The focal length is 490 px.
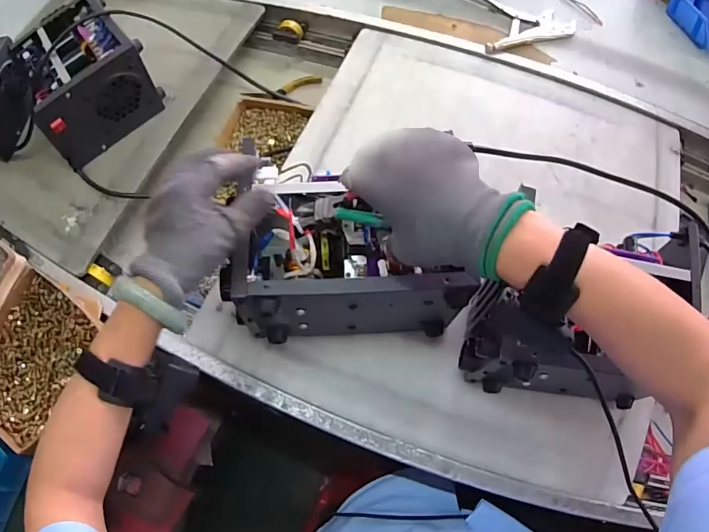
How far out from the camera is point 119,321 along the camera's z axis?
1.154ft

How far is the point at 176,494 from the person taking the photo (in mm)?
846

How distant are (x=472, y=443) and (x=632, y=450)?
0.716 feet

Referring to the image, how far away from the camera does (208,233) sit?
14.81 inches

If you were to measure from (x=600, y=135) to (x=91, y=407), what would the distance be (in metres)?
0.765

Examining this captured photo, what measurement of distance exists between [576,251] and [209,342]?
1.454ft

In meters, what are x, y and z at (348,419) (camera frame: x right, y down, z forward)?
(-0.004, 0.178, 0.540)

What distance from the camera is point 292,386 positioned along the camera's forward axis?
0.561 metres

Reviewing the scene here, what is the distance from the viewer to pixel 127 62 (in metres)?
0.606

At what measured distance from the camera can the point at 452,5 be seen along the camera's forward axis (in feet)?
2.609

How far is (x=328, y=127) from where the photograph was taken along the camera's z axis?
0.697 m

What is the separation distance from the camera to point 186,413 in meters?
0.896

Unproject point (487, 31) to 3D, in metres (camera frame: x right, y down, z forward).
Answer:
(0.246, -0.402, 0.761)

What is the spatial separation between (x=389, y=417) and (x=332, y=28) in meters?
0.667

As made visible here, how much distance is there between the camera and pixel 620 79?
71.5 cm

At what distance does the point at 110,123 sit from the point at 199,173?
39.7 cm

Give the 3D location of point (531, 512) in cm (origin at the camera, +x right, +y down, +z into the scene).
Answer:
(21.3, 29.5, 49.3)

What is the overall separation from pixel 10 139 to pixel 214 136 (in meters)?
0.403
